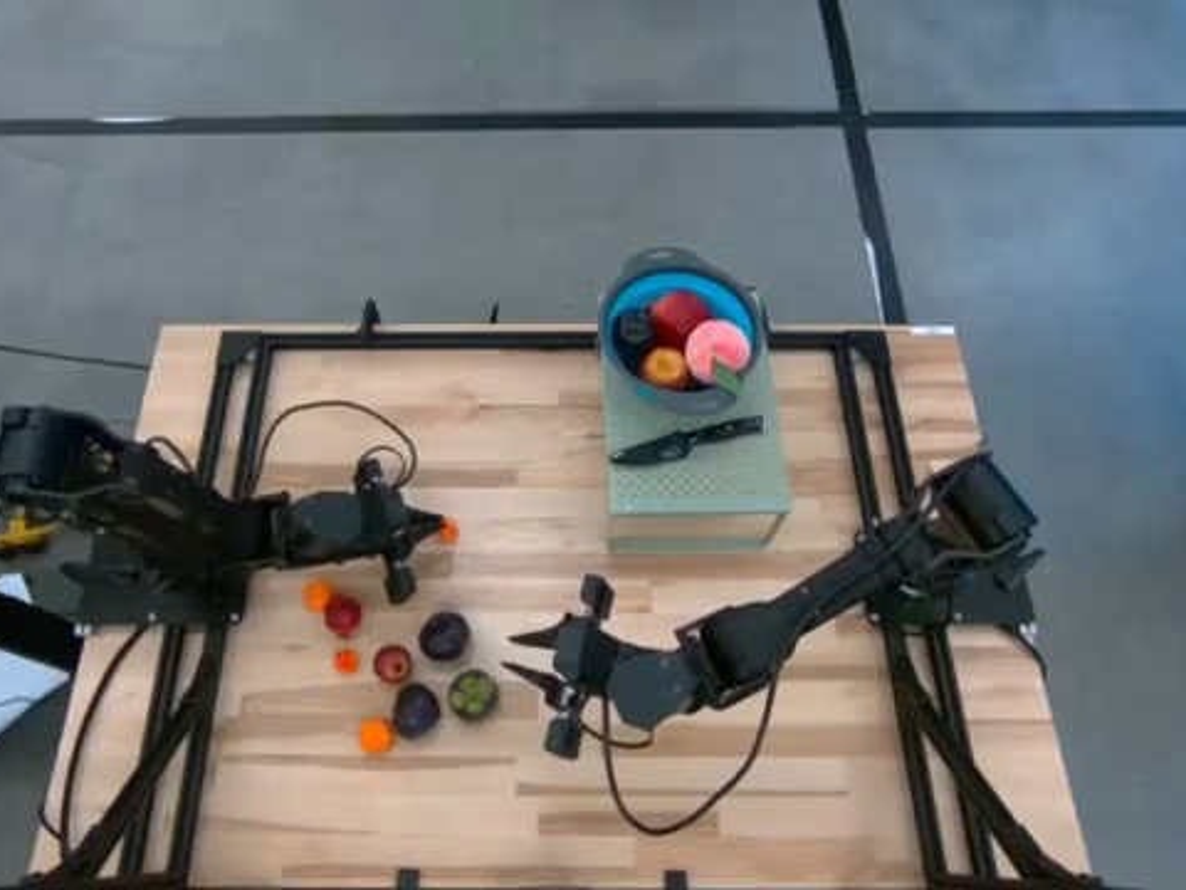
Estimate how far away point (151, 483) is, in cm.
72.6
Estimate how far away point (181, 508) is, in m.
0.768
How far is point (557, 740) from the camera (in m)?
0.747
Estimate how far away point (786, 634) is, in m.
0.704
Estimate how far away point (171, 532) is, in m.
0.878
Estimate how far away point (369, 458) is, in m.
0.989
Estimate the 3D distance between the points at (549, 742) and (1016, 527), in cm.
45.0
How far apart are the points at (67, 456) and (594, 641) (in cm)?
50.6
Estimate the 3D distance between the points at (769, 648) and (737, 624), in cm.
3.5
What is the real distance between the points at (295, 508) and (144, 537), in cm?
16.3
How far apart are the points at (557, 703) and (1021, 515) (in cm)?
44.9
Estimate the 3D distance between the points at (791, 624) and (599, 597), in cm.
19.6
